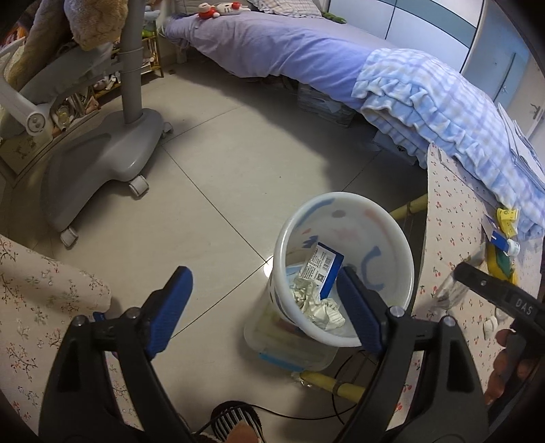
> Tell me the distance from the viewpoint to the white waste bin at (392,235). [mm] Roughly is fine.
247
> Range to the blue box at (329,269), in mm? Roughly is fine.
315
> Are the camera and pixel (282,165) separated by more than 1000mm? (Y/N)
N
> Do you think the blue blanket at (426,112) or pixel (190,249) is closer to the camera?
blue blanket at (426,112)
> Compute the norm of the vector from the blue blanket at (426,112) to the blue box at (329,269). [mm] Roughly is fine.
420
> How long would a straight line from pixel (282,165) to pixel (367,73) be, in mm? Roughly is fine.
406
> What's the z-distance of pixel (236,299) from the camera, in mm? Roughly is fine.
466
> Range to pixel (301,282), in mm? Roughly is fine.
307
